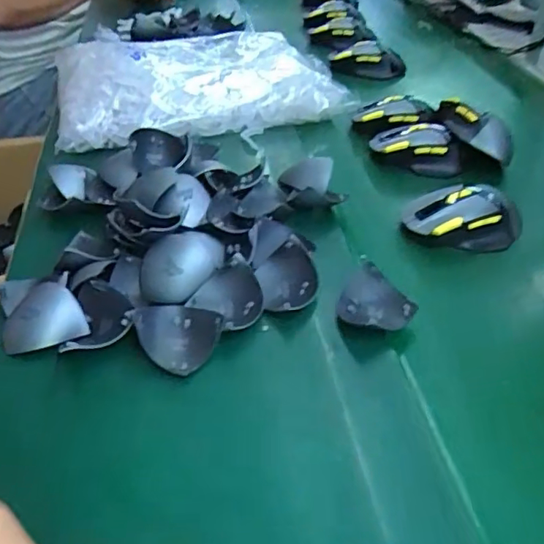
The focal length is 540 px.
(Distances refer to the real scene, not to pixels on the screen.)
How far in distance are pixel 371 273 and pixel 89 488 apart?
24.8 cm

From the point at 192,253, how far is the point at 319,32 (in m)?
0.638

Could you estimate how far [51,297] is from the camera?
15.75 inches

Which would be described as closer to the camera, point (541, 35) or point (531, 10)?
point (541, 35)

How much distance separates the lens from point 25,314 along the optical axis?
395mm

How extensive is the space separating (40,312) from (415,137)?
0.424 metres

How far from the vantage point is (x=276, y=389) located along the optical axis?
0.377m

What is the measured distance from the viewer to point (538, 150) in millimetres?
760

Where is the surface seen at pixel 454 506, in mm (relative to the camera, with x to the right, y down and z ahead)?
(104, 134, 307)

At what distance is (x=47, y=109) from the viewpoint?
1139 millimetres

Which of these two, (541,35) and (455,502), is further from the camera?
(541,35)

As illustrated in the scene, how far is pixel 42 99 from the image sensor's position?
1114 millimetres

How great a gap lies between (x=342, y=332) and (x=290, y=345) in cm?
4.0

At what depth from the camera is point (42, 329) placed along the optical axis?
391 millimetres

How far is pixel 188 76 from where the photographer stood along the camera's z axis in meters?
0.643

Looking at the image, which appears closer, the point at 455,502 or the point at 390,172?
the point at 455,502

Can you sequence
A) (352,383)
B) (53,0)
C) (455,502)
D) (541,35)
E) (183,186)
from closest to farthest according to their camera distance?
(455,502), (352,383), (183,186), (541,35), (53,0)

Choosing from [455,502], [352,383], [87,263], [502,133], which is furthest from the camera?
[502,133]

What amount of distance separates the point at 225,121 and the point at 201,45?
0.640ft

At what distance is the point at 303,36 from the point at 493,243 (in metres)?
0.585

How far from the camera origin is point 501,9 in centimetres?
96.6

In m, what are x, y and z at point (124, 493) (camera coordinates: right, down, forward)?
(-0.090, 0.136, 0.329)

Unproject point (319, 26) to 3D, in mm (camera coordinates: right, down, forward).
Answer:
(80, -417, 915)
